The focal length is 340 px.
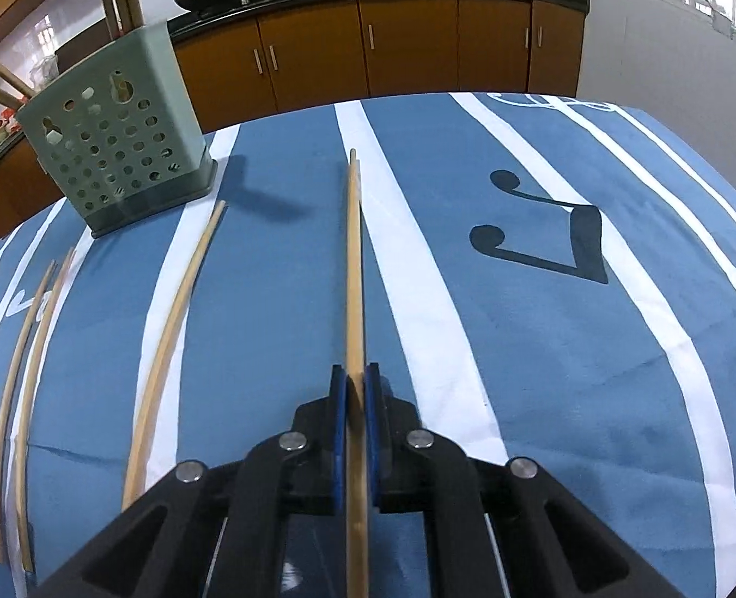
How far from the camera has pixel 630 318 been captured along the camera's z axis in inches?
5.31

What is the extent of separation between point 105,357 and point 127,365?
2.2 centimetres

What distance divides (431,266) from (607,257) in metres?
0.110

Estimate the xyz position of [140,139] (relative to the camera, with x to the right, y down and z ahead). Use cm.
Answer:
(-16.0, -11.3, 17.6)

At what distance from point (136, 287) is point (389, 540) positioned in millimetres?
199

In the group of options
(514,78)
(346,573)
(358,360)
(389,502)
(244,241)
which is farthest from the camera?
(514,78)

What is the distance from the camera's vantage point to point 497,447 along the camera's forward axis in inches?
4.32

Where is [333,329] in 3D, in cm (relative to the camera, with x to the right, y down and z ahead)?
(-1.5, 1.4, 14.8)

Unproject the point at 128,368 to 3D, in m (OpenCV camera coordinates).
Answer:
(-0.126, 0.037, 0.141)

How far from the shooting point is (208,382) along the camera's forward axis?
0.135 m

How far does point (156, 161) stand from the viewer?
0.195 meters

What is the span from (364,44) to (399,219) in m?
1.250

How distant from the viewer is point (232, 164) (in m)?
0.255

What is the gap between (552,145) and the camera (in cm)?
24.4

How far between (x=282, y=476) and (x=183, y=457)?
0.083 metres

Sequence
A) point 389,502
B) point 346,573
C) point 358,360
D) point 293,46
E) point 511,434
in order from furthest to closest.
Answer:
point 293,46, point 358,360, point 511,434, point 346,573, point 389,502

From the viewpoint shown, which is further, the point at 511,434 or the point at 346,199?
the point at 346,199

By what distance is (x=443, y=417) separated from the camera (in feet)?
0.392

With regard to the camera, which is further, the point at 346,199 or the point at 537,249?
the point at 346,199

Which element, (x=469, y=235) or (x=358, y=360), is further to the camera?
(x=469, y=235)

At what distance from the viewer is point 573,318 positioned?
139 millimetres

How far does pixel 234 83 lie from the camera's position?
1.018 metres

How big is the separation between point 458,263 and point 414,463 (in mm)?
116
